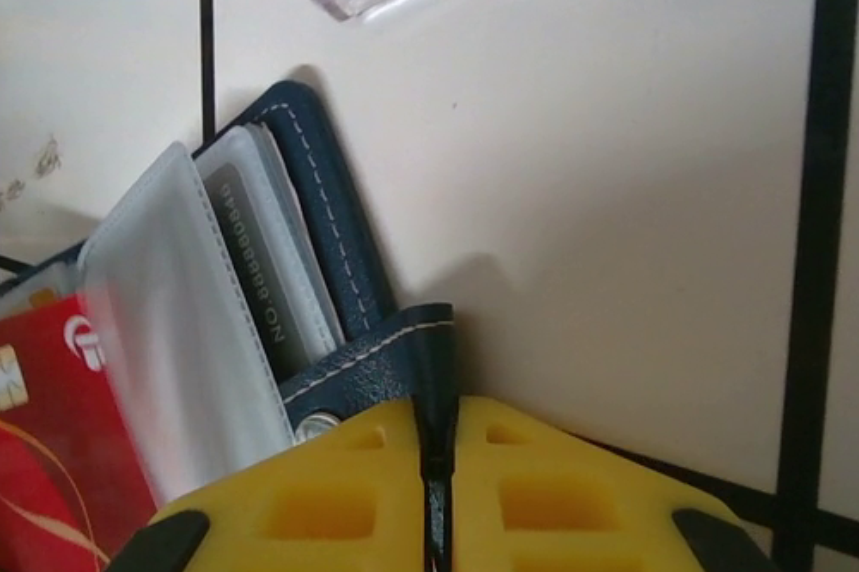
If the wallet at column 212, row 402 were pulled directly toward the red credit card at column 9, row 471, would it move to the right or left in the image?
Answer: Left.
Would the wallet at column 212, row 402 have to move rightward in the image to sit directly above or below the red credit card at column 9, row 471?
Answer: No.
